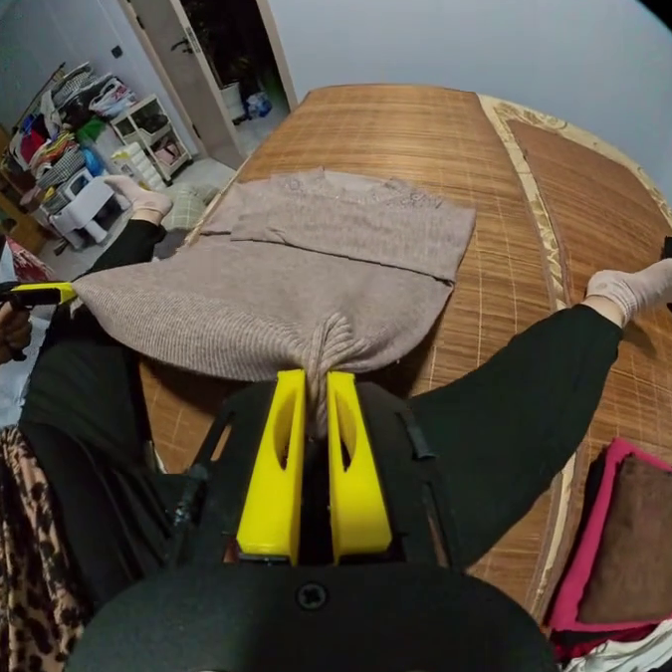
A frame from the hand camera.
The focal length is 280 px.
Operator: What distance separates the spot at pixel [459, 301] from the camera, in meters?
Robot: 0.422
Operator: Can you estimate how far the spot at pixel [175, 468] is from the spot at pixel [294, 192], in meters?
Robot: 0.605
Operator: From the camera, how far is the spot at pixel [505, 191], in meters?
Robot: 0.552
Operator: which one is more distant the spot at pixel [350, 170] or the spot at pixel [439, 223]
Robot: spot at pixel [350, 170]
Operator: Please report the distance between the lens and the spot at pixel [175, 468]. Answer in meters.
Robot: 0.348
